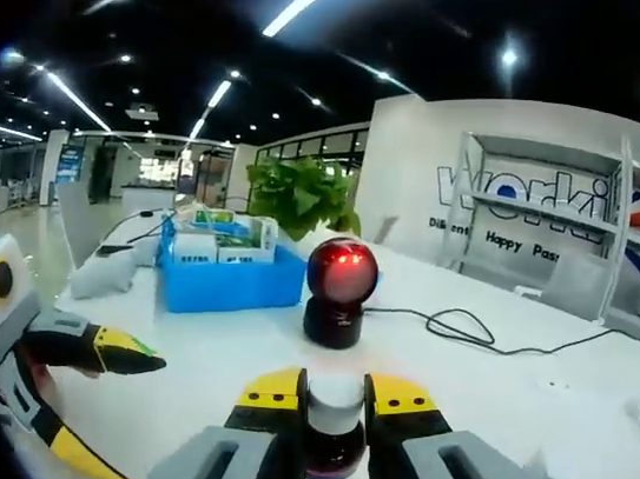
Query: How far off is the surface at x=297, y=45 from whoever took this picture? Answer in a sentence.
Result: The surface at x=297, y=45 lies at roughly 2.32m from the camera.
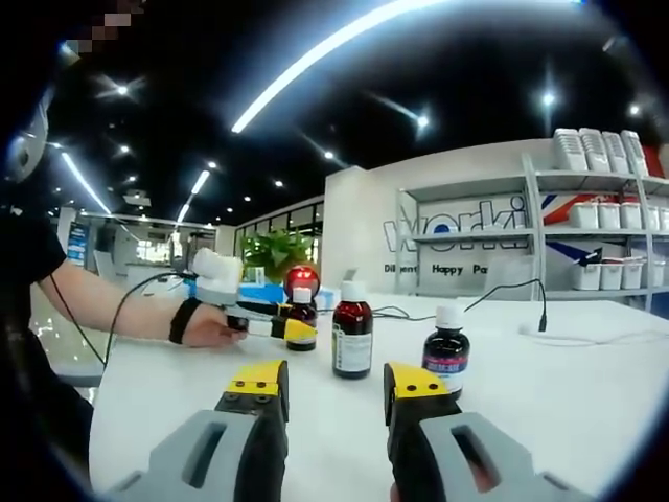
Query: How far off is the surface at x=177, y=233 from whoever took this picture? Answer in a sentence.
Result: The surface at x=177, y=233 lies at roughly 5.09m from the camera.
